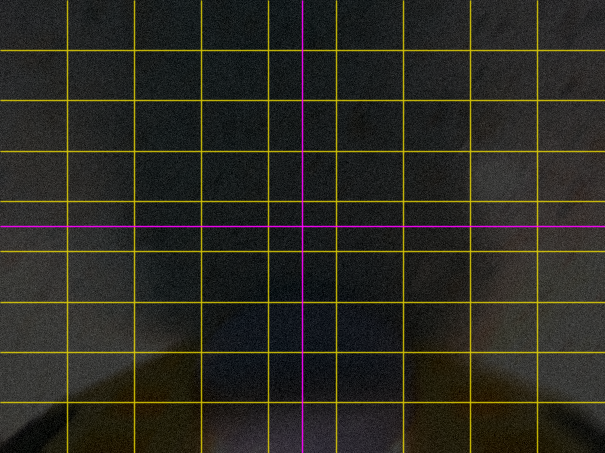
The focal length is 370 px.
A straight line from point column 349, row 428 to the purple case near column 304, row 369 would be 15 millimetres long.
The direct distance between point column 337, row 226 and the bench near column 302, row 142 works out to 19 millimetres.
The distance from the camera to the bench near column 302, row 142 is 66 millimetres.
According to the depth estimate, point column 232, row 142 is 67 millimetres from the camera.
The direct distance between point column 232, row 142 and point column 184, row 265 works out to 32 millimetres.
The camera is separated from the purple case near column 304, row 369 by 66 millimetres.
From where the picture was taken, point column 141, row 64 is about 61 millimetres away.
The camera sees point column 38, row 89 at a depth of 64 millimetres.
